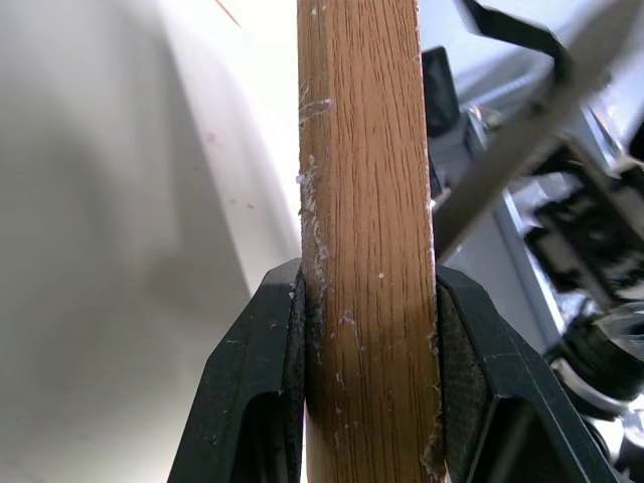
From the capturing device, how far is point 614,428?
0.311m

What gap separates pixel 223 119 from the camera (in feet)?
0.756

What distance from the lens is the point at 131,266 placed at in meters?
0.126

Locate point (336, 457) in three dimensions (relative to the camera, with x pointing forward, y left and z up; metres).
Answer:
(0.073, -0.003, -0.040)

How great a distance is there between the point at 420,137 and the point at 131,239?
97mm

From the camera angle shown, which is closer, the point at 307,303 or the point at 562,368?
the point at 307,303

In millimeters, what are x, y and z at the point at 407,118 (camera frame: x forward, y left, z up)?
(87, -18, 28)

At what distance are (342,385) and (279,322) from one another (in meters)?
0.018

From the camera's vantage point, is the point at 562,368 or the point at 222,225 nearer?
the point at 222,225

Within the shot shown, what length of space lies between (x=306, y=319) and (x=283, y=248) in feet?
0.552

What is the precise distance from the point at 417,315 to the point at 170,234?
0.352 feet

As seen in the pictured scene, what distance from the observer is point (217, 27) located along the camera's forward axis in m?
0.276

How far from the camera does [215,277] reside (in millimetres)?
168

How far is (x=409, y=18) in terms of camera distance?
9.3 centimetres

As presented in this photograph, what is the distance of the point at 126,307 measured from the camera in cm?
11.8

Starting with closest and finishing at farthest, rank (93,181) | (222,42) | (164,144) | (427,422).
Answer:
(427,422), (93,181), (164,144), (222,42)

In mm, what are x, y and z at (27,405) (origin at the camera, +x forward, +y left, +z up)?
(84, 63, -35)

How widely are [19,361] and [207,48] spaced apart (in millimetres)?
217

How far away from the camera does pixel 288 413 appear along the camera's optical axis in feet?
0.205

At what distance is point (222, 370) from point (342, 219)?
0.037 m

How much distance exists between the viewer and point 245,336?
0.216 feet

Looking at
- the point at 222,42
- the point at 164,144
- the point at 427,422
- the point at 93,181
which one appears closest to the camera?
the point at 427,422
